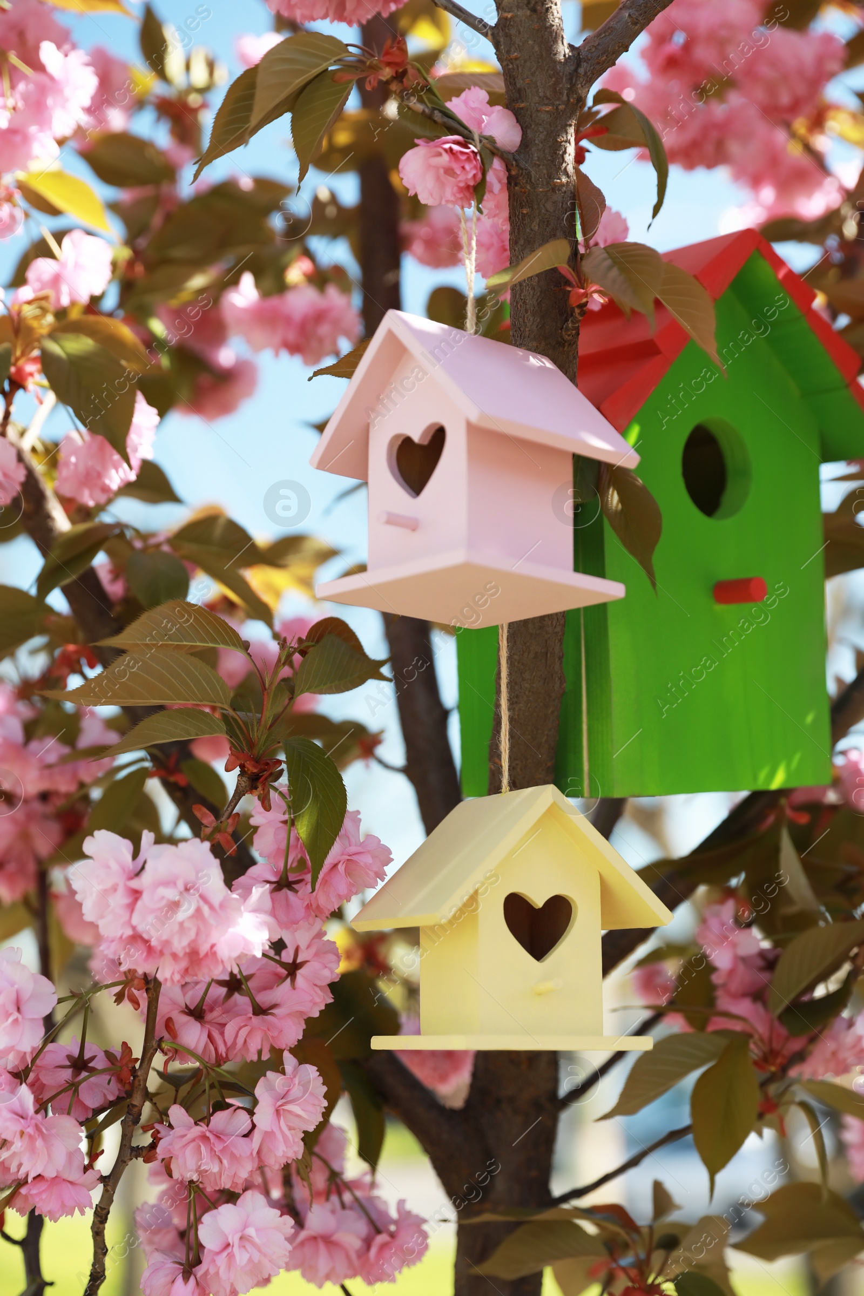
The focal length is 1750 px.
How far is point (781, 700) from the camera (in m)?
0.73
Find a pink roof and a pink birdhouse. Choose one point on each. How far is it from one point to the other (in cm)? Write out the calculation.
Pink roof: pixel (473, 389), depth ≈ 51.5 cm
Pink birdhouse: pixel (464, 477), depth ≈ 52.3 cm
Difference across the image ≈ 2.5 cm
Depth difference = 52.3 - 51.5 = 0.8 cm
Distance = √(difference across the image² + depth difference²) = √(2.5² + 0.8²) = 2.6 cm
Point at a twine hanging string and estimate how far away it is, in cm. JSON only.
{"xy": [504, 708], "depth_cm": 55.6}
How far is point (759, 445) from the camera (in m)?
0.73
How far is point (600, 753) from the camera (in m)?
0.63
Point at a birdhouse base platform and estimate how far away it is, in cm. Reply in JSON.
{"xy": [470, 588], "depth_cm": 53.1}
